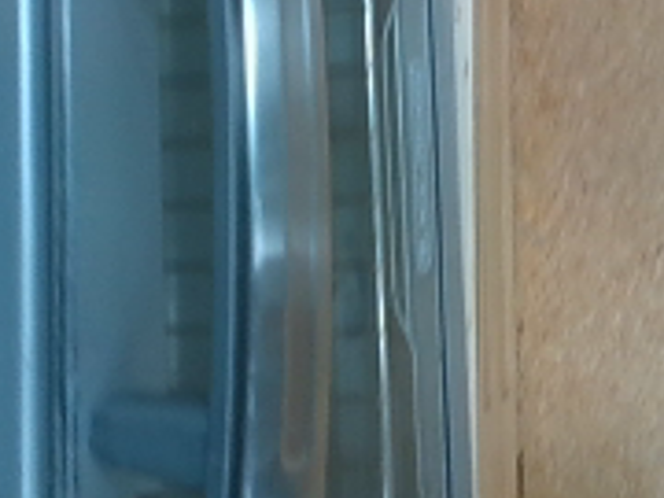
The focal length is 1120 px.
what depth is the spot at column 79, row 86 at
Roughly 8.1 inches.
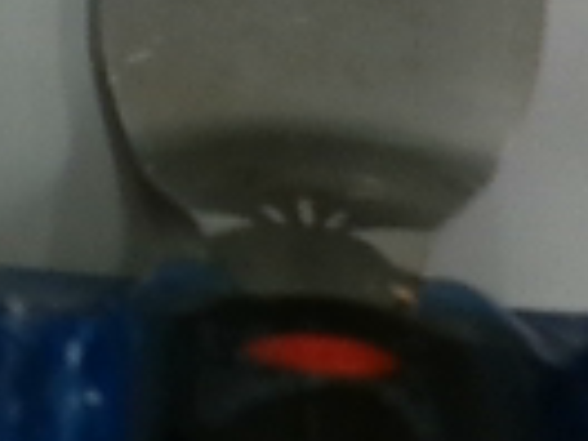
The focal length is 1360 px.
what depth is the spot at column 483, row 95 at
Roughly 5.0 inches.
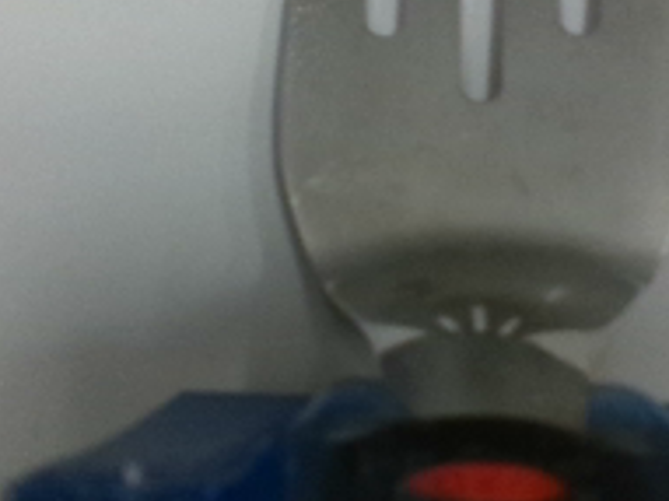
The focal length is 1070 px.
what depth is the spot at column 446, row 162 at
Roughly 4.1 inches.
